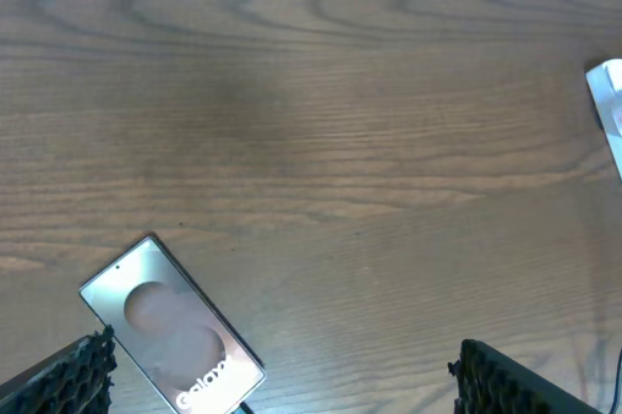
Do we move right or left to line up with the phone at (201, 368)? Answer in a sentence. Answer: To reach the phone at (201, 368), the hand has to go left.
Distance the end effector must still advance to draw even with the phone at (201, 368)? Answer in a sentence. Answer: The approach depth from the fingertips to the phone at (201, 368) is about 0.181 metres.
